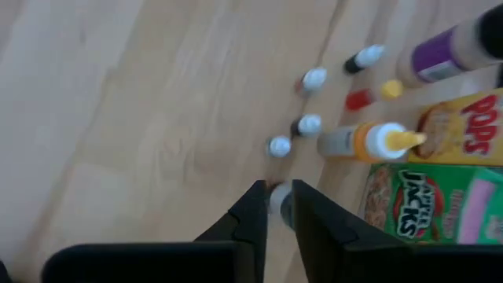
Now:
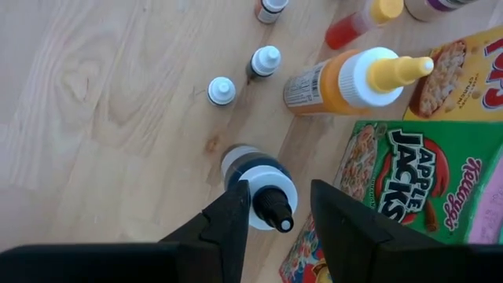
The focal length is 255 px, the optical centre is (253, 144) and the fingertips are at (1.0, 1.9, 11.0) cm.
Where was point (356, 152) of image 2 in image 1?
[375, 186]
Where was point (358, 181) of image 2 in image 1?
[379, 208]
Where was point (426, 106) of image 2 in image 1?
[423, 150]
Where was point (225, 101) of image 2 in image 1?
[283, 155]
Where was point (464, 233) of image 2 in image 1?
[456, 240]
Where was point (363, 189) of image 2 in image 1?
[384, 213]
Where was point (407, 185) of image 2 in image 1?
[416, 209]
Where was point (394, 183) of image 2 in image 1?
[407, 208]
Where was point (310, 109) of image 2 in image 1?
[341, 158]
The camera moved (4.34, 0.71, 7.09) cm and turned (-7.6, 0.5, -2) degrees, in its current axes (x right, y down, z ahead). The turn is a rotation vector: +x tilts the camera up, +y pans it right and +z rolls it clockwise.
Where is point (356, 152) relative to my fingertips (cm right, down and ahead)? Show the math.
Match in image 1: (375, 186)
Lens distortion: small
With the camera's turn undone = (375, 186) rotated by (7.6, -0.5, 2) degrees = (370, 156)
Parallax in x = 370 − 356 = 14 px
Pixels from centre = 370 − 253 = 117 px
Depth = (focal length × move right − pixels from centre × move ahead) / parallax = (255 × 4.34 − 117 × 7.09) / 14 = (1106.7 − 829.53) / 14 = 277.17 / 14 = 19.8 cm
Right of the camera = (x − centre x) × depth / focal length = (356 − 253) × 19.8 / 255 = 8.0 cm
Down from the camera = (y − centre y) × depth / focal length = (152 − 144) × 19.8 / 255 = 0.6 cm
Offset = (right, down, depth) − fingertips = (8.0, 0.6, 19.8) − (1.0, 1.9, 11.0) = (7.0, -1.3, 8.8) cm
Between the fingers? no
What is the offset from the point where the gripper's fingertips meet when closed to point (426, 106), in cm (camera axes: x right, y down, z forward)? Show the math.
Match in image 1: (423, 150)
Lens distortion: small
With the camera's turn undone = (423, 150) rotated by (7.6, -0.5, 2) degrees = (421, 122)
Parallax in y = 122 − 106 = 16 px
Pixels from centre = 122 − 144 = -22 px
Depth = (focal length × move down − pixels from centre × move ahead) / parallax = (255 × 0.71 − (-22) × 7.09) / 16 = (181.05 − (-155.98)) / 16 = 337.03 / 16 = 21.1 cm
Right of the camera ≈ 14.5 cm
Down from the camera ≈ -3.2 cm
Offset = (right, down, depth) − fingertips = (14.5, -3.2, 21.1) − (1.0, 1.9, 11.0) = (13.5, -5.1, 10.1) cm
Between the fingers? no
